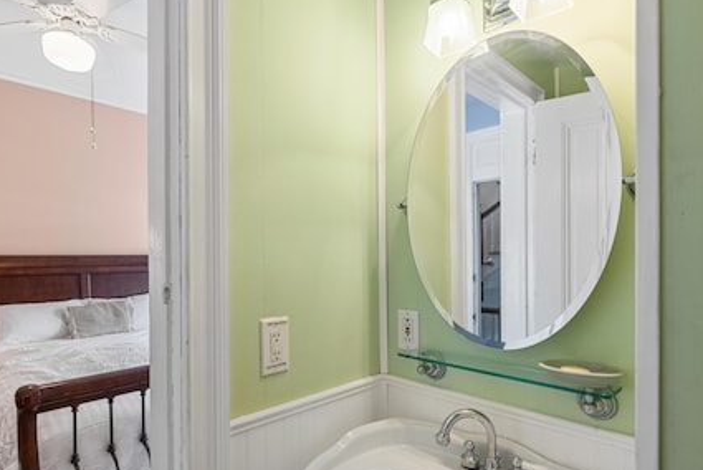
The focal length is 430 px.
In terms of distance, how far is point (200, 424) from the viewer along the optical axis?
76 centimetres

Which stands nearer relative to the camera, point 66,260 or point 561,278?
point 561,278

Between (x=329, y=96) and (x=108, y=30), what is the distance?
1869mm

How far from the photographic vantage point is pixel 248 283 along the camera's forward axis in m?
0.88

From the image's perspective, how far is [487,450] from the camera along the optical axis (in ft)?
3.24

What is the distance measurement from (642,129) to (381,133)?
0.94 metres

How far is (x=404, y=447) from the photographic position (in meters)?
1.10

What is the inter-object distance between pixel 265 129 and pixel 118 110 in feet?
11.6

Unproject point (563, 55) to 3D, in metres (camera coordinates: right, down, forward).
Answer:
(0.44, -0.38, 1.01)

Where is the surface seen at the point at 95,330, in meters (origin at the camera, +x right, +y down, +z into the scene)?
(-1.93, 0.72, 3.04)

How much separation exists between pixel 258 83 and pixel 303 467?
87 centimetres

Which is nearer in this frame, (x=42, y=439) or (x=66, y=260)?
(x=42, y=439)

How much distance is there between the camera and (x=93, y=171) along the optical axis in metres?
3.58

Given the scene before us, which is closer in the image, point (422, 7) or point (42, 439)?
point (422, 7)

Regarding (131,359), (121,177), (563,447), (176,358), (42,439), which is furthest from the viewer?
(121,177)

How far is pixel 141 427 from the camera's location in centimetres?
171

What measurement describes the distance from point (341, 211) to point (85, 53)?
6.15 ft

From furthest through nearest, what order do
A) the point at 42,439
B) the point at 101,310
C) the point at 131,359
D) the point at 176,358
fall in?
the point at 101,310 > the point at 131,359 > the point at 42,439 > the point at 176,358

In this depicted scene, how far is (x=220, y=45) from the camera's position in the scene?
82cm

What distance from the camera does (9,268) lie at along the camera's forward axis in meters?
3.00

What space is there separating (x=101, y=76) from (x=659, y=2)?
146 inches

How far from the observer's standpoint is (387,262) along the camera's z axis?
1261 mm

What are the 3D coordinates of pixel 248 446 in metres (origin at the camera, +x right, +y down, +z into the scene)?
(-0.22, 0.44, 0.86)
